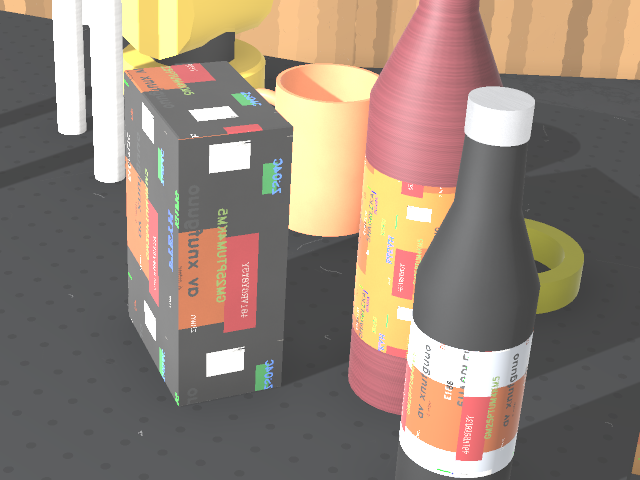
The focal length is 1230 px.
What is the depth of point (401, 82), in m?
0.649
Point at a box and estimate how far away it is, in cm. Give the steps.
Position in the image: (207, 227)
Edge pixels: (207, 62), (214, 398)
Size in pixels = √((214 − 207)² + (398 − 62)²) = 336 px
True size ≈ 20.2 cm
Depth = focal length × true size / size in pixels = 1230 × 20.2 / 336 = 73.9 cm
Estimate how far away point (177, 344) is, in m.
0.704
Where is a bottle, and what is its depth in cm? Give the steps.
Position in the image: (474, 308)
Edge pixels: (416, 279), (538, 293)
Size in pixels = √((538 − 416)² + (293 − 279)²) = 123 px
True size ≈ 5.8 cm
Depth = focal length × true size / size in pixels = 1230 × 5.8 / 123 = 58.0 cm
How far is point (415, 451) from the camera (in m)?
0.622
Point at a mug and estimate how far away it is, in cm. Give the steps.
Position in the image: (325, 144)
Edge pixels: (298, 231), (319, 64)
Size in pixels = √((319 − 298)² + (231 − 64)²) = 168 px
True size ≈ 13.1 cm
Depth = focal length × true size / size in pixels = 1230 × 13.1 / 168 = 95.9 cm
